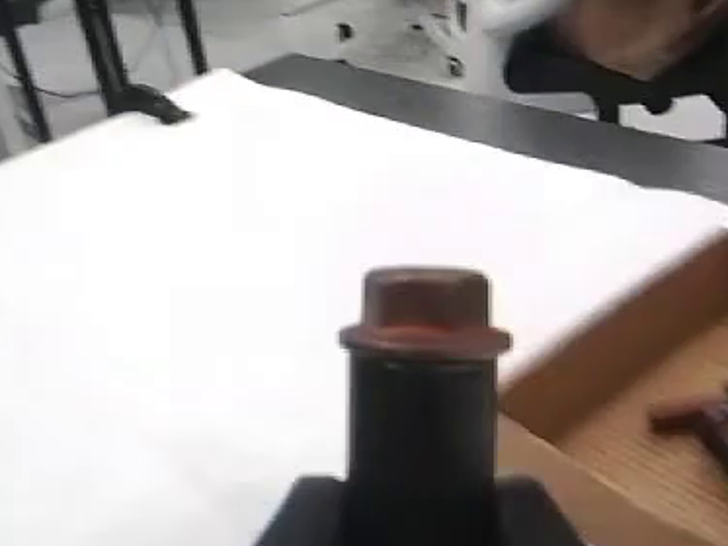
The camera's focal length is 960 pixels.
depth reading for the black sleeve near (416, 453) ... 0.104 metres
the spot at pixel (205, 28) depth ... 3.370 metres
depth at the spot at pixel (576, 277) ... 0.459 metres
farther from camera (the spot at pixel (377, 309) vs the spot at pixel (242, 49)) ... the spot at pixel (242, 49)
